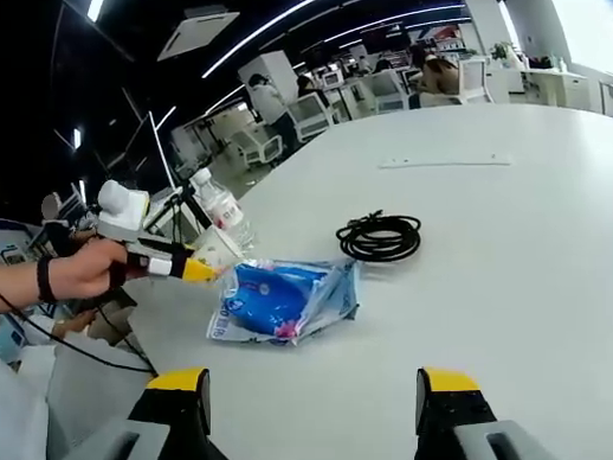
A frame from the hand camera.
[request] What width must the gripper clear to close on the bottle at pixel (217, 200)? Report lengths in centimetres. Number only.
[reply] 5.5
